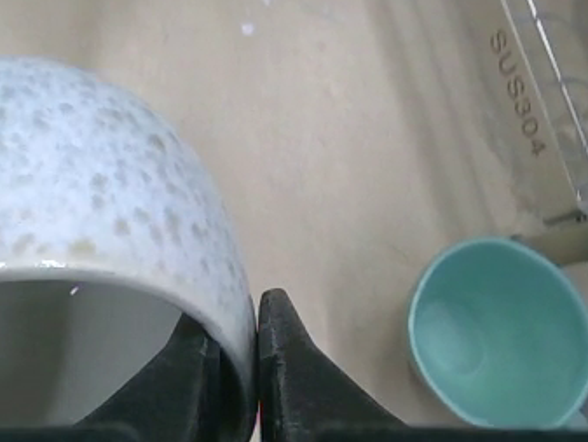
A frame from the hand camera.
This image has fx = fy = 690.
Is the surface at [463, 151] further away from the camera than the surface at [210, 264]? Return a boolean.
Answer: true
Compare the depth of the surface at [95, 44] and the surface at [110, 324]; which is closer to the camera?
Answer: the surface at [110, 324]
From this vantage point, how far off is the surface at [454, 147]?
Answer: approximately 15.9 inches
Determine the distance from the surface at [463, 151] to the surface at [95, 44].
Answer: approximately 8.5 inches
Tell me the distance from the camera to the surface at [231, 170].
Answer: approximately 14.5 inches
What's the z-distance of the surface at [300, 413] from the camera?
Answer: approximately 3.2 inches
